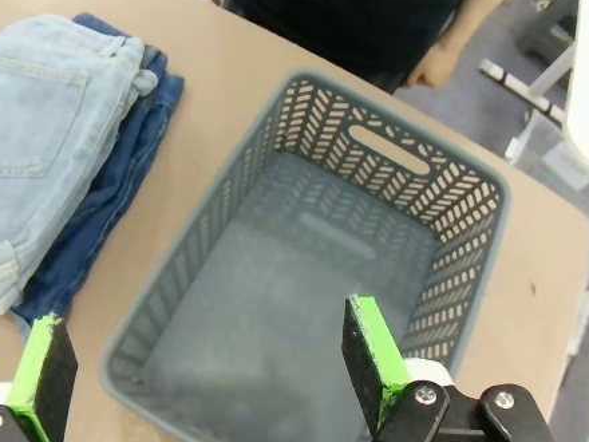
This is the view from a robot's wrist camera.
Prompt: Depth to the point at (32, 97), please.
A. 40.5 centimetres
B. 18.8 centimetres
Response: A

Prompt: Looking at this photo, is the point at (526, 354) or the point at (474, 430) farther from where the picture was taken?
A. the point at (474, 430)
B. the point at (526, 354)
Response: B

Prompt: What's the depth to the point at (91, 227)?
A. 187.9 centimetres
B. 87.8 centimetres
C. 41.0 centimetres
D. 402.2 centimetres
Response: C

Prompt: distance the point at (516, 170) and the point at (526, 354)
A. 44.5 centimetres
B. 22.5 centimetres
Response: B

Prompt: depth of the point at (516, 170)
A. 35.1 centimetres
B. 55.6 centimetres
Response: B

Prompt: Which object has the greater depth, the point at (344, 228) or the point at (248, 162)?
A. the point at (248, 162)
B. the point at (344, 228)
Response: B

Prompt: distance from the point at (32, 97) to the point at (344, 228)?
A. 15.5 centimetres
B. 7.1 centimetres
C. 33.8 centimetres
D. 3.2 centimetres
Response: C

